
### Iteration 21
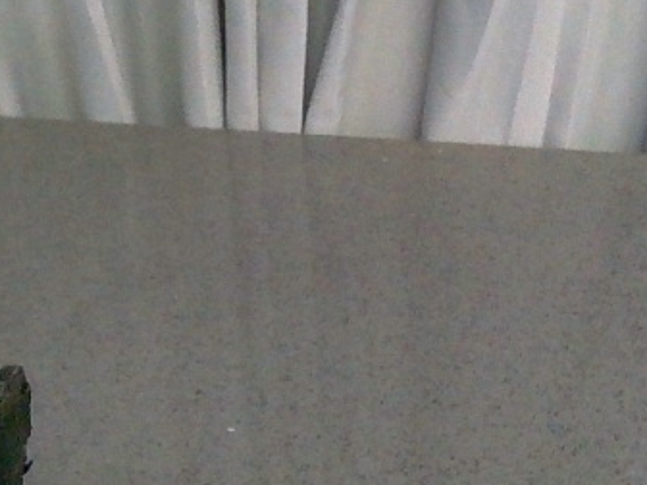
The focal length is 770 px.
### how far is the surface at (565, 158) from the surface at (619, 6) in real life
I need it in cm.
Around 12.1 cm.


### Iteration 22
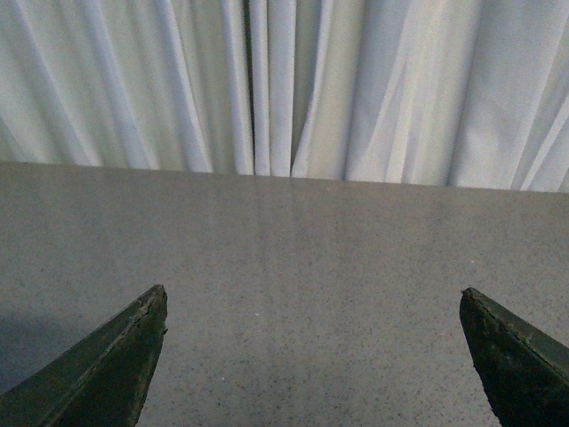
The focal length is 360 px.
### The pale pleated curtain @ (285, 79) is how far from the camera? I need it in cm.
55.1 cm or so.

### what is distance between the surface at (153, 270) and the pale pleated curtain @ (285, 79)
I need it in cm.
Estimated: 34.5 cm.

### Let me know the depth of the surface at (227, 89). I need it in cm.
The surface at (227, 89) sits about 60.7 cm away.

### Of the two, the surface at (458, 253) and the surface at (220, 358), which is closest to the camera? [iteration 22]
The surface at (220, 358) is nearer the lens.

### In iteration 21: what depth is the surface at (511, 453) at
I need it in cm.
I'd say 37.0 cm.


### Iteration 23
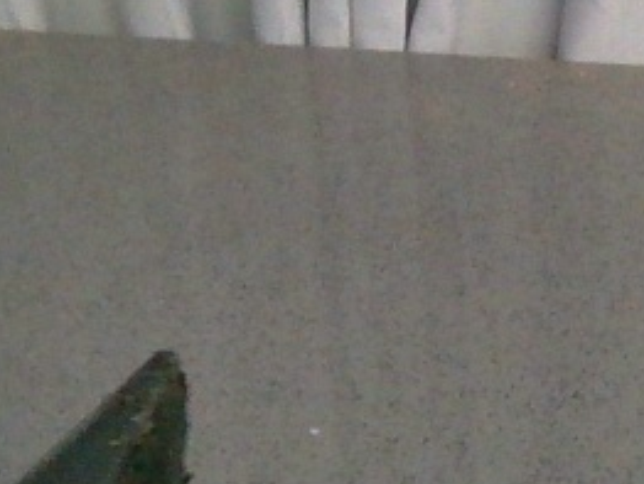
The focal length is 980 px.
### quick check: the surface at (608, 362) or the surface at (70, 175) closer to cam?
The surface at (608, 362), by the look of it.

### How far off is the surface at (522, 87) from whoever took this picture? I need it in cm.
The camera is 60.4 cm from the surface at (522, 87).

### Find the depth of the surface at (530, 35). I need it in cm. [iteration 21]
Somewhere near 56.7 cm.

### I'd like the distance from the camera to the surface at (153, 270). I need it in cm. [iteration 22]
Maybe 44.7 cm.

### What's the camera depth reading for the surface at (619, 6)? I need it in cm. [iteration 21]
Looks like 57.6 cm.

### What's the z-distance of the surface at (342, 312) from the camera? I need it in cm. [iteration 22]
37.7 cm, roughly.

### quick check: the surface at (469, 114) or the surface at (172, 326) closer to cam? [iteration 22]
The closer one is the surface at (172, 326).

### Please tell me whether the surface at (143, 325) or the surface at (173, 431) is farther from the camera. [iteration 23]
I think the surface at (143, 325).

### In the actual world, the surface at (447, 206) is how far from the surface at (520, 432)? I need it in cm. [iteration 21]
About 21.6 cm apart.

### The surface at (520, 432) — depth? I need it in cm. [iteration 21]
Looks like 38.0 cm.

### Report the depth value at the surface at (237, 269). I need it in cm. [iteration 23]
I'd say 47.3 cm.

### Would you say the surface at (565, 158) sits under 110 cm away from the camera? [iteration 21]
yes

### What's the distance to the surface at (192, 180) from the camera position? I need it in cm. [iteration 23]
54.2 cm from the camera.

